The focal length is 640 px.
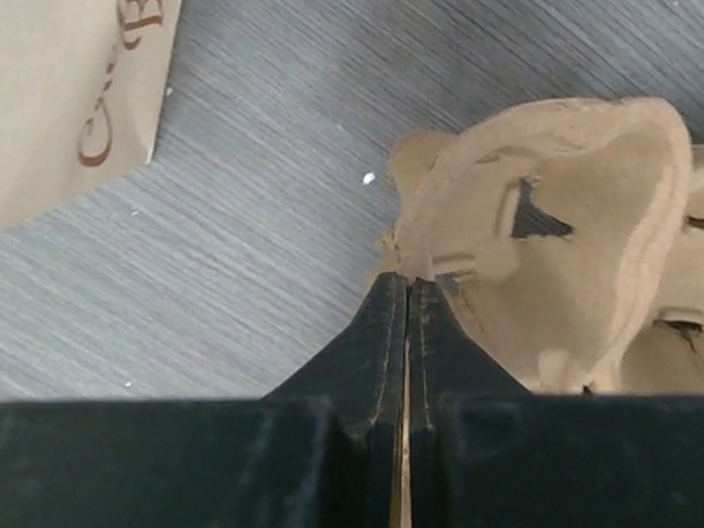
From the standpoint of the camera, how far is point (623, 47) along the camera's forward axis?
224 millimetres

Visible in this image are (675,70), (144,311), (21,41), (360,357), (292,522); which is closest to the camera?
(292,522)

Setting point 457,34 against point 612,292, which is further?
point 457,34

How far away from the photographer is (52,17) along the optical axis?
147mm

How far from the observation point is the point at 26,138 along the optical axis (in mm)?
154

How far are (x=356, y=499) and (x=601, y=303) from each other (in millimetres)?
141

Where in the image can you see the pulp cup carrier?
(578,240)

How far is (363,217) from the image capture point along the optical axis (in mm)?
252

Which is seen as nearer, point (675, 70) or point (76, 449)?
point (76, 449)

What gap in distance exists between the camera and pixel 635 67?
0.743 ft

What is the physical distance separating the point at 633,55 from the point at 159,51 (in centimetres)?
17.2

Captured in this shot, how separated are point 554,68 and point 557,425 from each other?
0.727 feet

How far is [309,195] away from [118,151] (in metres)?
0.070

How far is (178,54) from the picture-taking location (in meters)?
0.234

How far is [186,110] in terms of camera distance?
0.241m

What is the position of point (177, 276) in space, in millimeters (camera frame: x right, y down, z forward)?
(-70, 4, 264)

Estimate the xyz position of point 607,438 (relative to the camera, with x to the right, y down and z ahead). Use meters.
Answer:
(0.013, 0.009, 0.032)

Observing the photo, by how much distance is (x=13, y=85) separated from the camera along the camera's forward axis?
14.2cm
